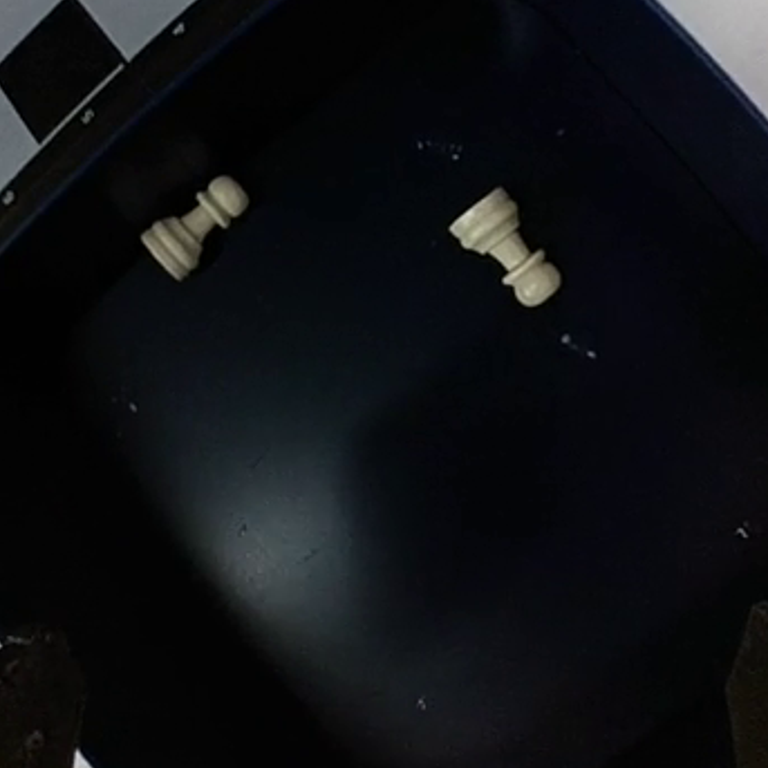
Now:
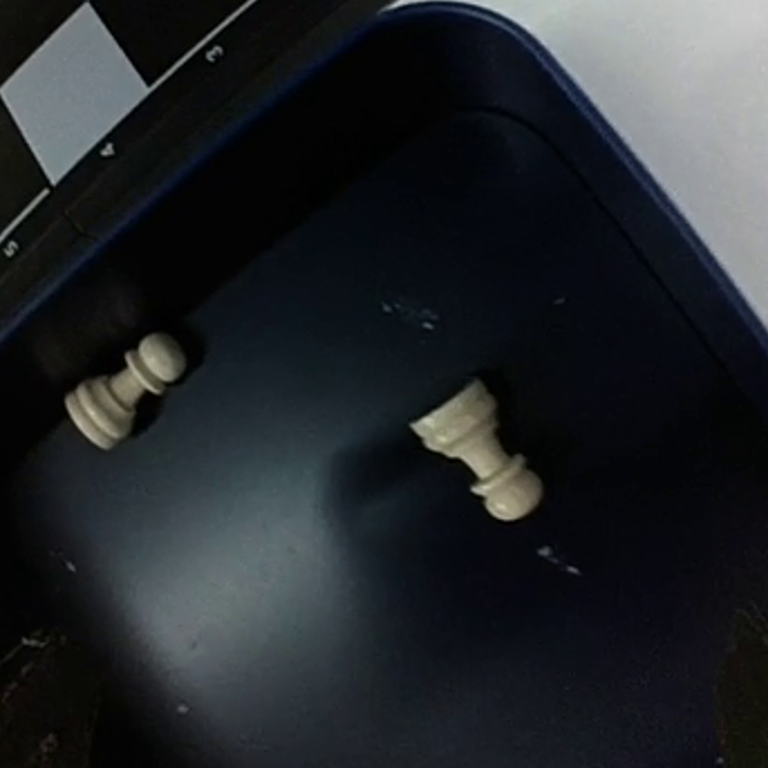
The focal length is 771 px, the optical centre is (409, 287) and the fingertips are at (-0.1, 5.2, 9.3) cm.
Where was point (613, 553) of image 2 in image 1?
[624, 337]
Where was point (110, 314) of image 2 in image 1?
[181, 160]
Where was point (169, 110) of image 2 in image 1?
out of view
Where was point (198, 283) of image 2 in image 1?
[256, 137]
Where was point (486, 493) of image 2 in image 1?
[514, 282]
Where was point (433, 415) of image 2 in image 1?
[466, 215]
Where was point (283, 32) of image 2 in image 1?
out of view
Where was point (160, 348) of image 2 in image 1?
[227, 187]
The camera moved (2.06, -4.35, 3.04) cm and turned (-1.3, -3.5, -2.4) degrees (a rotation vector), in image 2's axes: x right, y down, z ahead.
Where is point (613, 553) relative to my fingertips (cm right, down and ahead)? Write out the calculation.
In image 1: (624, 337)
Lens distortion: large, but it has little effect on this depth
Without the rotation = (624, 337) rotated by (1.3, 3.5, 2.4) degrees = (673, 330)
Disparity in y = 330 - 553 = -223 px
Pixels from centre = 330 - 287 = 43 px
Depth = (focal length * move down - pixels from centre * move ahead) / disparity = (771 * (-4.35) - 43 * 3.04) / (-223) = (-3353.85 - 130.72) / (-223) = -3484.57 / (-223) = 15.6 cm
Right of the camera ~ 4.4 cm
Down from the camera ~ 5.7 cm
Offset = (right, down, depth) - fingertips = (4.4, 5.7, 15.6) - (-0.1, 5.2, 9.3) = (4.5, 0.5, 6.3) cm
Between the fingers? no
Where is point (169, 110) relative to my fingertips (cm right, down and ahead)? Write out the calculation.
In image 1: out of view, so can't triangulate
Estimated depth ~ 15.7 cm
Right of the camera ~ -5.2 cm
Down from the camera ~ -3.8 cm
Offset = (right, down, depth) - fingertips = (-5.2, -3.8, 15.7) - (-0.1, 5.2, 9.3) = (-5.1, -9.0, 6.4) cm
Between the fingers? no
